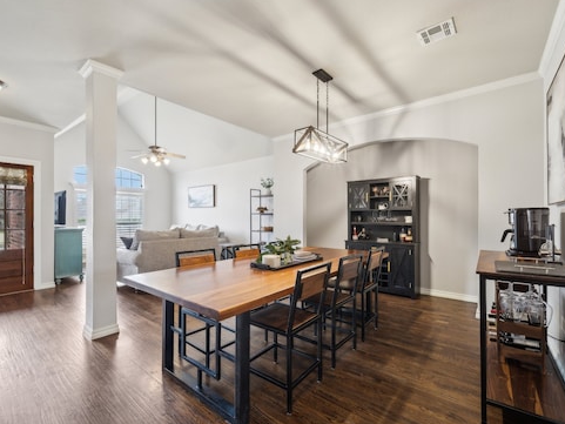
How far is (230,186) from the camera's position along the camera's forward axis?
7813 mm

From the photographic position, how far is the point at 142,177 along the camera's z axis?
337 inches

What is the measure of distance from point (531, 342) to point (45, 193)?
620 cm

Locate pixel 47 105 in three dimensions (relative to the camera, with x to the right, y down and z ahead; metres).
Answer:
(-3.15, -1.43, 3.73)

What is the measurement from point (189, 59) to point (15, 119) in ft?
11.5

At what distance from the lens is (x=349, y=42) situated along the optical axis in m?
2.58

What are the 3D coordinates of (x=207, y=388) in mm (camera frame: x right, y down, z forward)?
(-522, 1207, 1972)

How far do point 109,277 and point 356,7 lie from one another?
316 cm

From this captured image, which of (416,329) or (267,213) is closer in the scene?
(416,329)

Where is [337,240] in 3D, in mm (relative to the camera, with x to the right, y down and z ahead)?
(969, 510, 5411)

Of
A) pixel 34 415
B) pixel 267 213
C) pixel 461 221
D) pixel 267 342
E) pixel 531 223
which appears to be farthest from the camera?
pixel 267 213

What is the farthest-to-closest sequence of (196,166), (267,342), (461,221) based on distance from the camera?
(196,166)
(461,221)
(267,342)

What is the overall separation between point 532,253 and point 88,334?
12.3ft

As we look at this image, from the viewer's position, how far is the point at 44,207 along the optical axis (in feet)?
14.8

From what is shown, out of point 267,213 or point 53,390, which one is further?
point 267,213

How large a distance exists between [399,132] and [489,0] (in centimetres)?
202

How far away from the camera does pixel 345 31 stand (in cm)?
242

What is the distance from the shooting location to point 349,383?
6.99ft

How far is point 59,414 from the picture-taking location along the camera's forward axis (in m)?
1.68

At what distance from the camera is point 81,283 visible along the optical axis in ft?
16.1

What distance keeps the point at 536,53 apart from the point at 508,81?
1.70 feet

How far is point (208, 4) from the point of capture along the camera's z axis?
6.63 feet

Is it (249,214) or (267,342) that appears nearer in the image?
(267,342)
